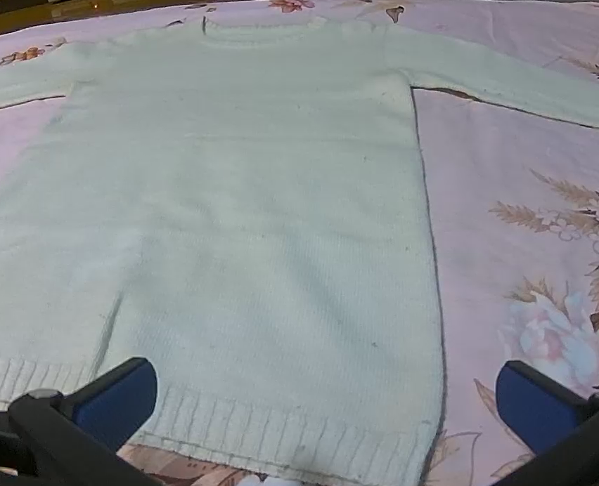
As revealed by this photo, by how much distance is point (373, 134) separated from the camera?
1.416 feet

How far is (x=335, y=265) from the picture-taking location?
325 mm

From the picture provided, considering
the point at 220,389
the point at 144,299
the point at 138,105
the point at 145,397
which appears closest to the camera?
the point at 145,397

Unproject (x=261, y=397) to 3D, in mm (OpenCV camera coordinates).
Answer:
(-20, 78, 259)

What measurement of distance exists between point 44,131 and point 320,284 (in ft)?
1.12

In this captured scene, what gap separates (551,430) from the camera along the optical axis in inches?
3.97

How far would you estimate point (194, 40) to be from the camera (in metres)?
0.62

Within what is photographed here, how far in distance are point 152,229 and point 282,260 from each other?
98 mm

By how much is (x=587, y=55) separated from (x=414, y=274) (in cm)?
46.7

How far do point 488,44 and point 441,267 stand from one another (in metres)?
0.40

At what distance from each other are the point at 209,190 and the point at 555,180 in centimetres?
27.1

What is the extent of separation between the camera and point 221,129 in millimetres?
450

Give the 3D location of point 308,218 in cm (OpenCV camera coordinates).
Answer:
(0.6, -1.6, 35.8)

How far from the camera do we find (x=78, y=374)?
26.9cm

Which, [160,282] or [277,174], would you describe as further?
[277,174]

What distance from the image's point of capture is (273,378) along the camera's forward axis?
0.27m

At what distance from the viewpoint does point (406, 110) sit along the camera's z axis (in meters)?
0.46

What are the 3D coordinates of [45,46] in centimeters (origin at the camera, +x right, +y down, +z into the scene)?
(-37.8, -28.8, 67.4)

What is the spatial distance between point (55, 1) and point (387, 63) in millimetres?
1052

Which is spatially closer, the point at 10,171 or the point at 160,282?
the point at 160,282

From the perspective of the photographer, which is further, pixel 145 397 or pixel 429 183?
pixel 429 183

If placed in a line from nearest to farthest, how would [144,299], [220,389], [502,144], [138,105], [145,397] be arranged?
[145,397]
[220,389]
[144,299]
[502,144]
[138,105]

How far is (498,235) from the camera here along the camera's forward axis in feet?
1.11
